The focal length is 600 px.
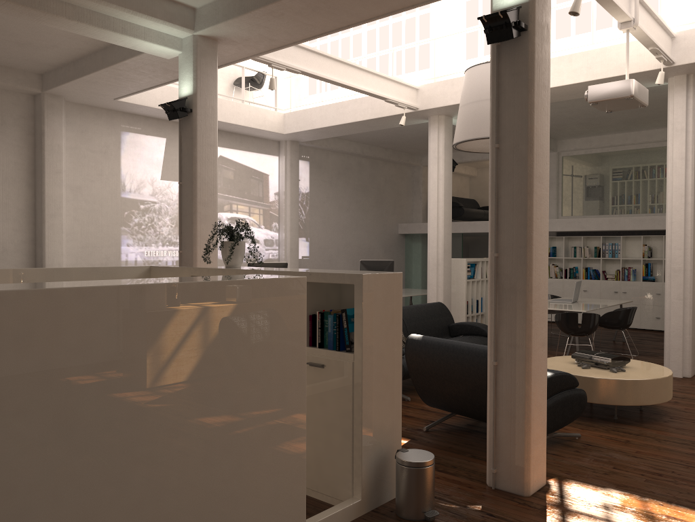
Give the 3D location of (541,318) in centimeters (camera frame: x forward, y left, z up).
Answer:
(526, -169, -50)

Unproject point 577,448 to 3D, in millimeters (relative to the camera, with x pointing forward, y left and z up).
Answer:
(6392, -2447, -1993)

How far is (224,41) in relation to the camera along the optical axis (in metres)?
8.40

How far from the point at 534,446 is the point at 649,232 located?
1301 cm

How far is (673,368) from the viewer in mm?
10051

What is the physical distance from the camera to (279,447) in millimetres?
4085

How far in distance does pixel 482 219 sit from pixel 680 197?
1224 centimetres

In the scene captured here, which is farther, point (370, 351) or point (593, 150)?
point (593, 150)

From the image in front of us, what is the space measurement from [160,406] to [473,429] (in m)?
4.60

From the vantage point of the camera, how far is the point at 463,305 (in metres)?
13.6

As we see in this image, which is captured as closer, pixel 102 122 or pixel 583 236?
pixel 102 122

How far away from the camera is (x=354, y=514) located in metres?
4.70

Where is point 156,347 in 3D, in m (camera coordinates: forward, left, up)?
(3.36, 1.07, -0.48)

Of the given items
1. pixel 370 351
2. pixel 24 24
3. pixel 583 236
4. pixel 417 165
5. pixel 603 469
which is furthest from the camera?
pixel 417 165

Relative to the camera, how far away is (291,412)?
13.7 ft

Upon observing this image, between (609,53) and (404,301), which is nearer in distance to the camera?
(609,53)

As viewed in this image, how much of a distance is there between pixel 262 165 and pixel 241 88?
2.24m

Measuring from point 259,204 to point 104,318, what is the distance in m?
12.8

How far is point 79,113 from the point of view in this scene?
12096 millimetres

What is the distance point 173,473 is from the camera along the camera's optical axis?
3.45 m

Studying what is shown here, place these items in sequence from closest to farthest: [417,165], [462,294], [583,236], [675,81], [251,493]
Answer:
1. [251,493]
2. [675,81]
3. [462,294]
4. [583,236]
5. [417,165]

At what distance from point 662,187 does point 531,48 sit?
1302 cm

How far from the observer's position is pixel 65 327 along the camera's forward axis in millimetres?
2971
